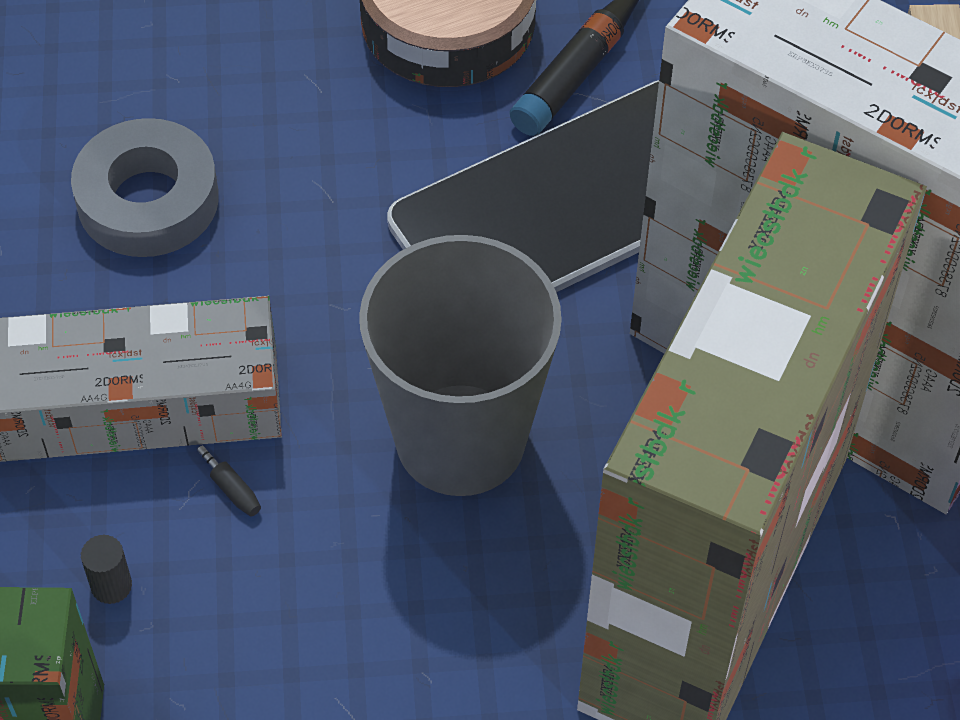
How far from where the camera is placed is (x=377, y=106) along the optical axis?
1.04 meters

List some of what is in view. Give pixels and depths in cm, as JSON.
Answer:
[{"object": "cup", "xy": [460, 346], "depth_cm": 92.9}]

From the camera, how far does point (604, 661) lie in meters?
0.82

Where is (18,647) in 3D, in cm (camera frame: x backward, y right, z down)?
(-78.8, -16.7, 10.4)

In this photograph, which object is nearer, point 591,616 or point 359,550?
point 591,616

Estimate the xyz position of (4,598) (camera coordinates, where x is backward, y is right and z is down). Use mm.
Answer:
(-799, -175, 88)

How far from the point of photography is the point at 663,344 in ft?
3.14

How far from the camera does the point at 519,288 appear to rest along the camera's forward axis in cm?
88.6

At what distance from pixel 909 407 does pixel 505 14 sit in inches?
11.14

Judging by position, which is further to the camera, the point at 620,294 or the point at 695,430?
the point at 620,294

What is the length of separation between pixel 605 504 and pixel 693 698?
0.12 metres

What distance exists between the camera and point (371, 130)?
3.378 feet

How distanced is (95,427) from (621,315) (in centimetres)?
23.8

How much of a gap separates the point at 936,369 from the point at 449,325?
0.669 ft

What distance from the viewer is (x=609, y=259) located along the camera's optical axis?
982mm

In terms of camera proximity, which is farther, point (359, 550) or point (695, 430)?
point (359, 550)

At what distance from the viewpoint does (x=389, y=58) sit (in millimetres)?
1037

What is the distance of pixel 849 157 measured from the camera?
2.543 ft
